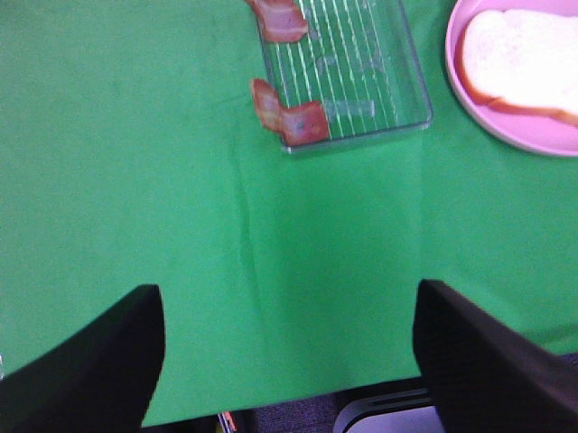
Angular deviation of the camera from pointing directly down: 10°
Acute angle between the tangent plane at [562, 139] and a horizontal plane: 31°
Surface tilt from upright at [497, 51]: 88°
